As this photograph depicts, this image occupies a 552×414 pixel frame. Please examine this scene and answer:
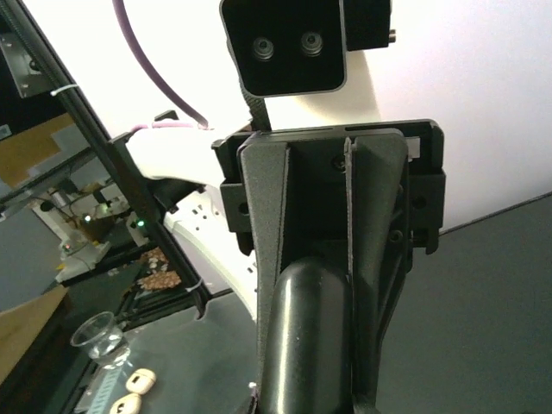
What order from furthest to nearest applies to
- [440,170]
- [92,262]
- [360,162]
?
[92,262] → [440,170] → [360,162]

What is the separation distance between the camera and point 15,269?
313.6 cm

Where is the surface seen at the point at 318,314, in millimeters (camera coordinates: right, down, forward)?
(12, 30, 103)

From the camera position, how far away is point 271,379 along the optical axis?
0.099 metres

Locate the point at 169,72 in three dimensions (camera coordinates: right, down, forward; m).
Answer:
(-0.180, -0.230, 0.645)

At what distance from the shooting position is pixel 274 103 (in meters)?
0.172

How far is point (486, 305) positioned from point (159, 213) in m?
0.485

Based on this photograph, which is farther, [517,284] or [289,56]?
[517,284]

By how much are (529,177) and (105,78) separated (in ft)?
2.679

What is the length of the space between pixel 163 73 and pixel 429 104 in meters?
0.471

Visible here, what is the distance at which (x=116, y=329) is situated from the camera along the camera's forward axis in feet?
2.646

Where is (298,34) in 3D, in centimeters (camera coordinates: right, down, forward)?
(0.8, -6.2, 13.3)

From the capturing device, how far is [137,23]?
61.3cm

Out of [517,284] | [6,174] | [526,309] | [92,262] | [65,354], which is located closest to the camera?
[526,309]

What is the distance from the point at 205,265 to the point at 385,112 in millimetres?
489

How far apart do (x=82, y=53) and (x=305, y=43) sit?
0.625 m

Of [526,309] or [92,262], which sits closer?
[526,309]

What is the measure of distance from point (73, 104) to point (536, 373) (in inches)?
31.25

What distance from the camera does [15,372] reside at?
7.150 feet

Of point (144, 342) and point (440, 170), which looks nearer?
point (440, 170)

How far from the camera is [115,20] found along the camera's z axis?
0.608 meters

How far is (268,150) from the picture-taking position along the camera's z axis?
0.152 meters

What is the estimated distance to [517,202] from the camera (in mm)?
742
